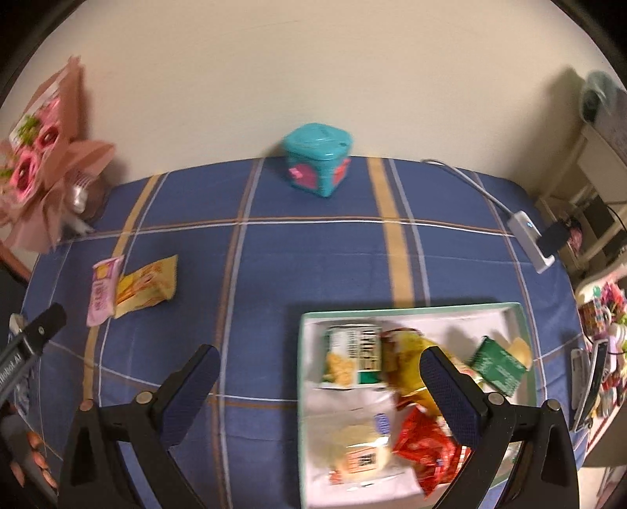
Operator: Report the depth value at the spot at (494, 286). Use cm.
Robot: It's 28.3 cm away.
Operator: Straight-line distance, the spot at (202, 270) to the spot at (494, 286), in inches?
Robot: Roughly 16.1 in.
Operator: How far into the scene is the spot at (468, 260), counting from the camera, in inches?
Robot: Somewhere near 11.9 in.
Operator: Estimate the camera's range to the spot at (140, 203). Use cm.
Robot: The depth is 35.6 cm.
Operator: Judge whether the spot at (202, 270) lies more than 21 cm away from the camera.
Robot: yes
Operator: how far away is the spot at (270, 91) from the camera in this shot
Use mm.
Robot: Around 289 mm.
